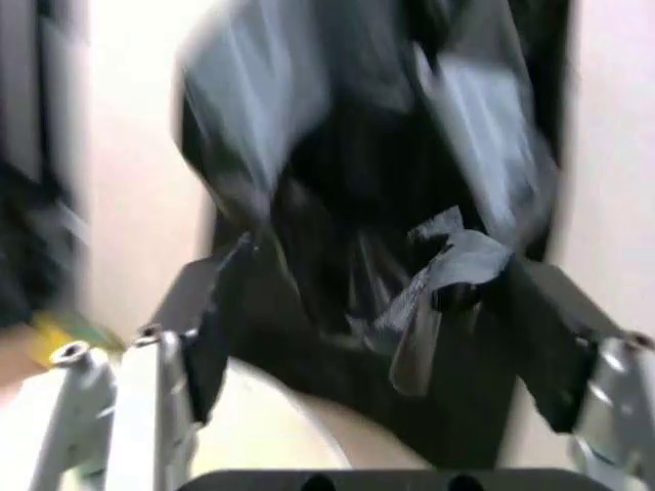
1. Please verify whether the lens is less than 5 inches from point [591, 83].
No.
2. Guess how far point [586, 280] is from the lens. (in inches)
About 11.0 inches.
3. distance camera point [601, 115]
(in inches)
About 10.8 inches.
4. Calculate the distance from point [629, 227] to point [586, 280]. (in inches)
About 1.7 inches.
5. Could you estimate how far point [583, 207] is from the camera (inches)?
About 11.0 inches.
